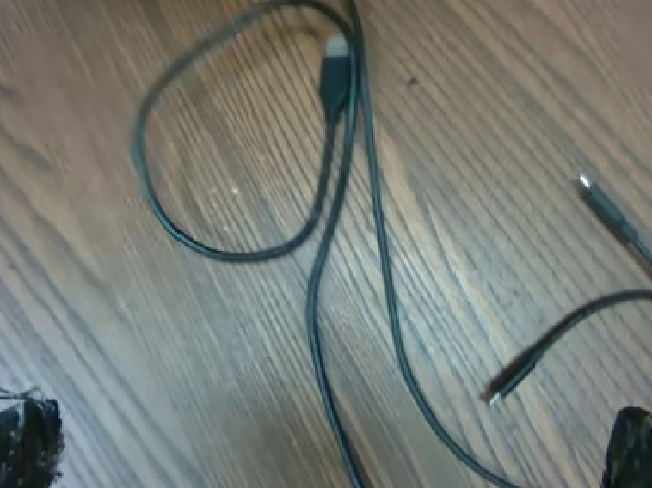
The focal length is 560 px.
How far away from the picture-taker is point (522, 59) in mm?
298

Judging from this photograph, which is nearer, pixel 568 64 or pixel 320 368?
pixel 320 368

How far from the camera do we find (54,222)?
0.29 m

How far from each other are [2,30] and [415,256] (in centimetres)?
26.2

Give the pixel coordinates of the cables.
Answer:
(336,76)

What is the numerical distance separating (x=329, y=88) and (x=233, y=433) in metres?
0.18

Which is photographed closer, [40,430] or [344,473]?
[40,430]

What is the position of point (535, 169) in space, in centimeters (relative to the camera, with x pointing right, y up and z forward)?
(11.0, 3.9, 28.9)

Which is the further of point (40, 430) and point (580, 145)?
point (580, 145)

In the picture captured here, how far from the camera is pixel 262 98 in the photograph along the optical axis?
300mm

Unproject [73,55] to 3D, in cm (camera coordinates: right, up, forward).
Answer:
(-14.0, 10.4, 30.8)

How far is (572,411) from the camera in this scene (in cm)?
27.0

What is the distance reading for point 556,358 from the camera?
0.27 metres

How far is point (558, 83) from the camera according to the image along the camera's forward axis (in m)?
0.29

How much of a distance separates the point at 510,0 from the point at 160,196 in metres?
0.22

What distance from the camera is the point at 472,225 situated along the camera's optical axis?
0.936ft

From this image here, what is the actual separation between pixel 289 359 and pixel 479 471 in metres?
0.10

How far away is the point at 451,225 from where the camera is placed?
28.6cm
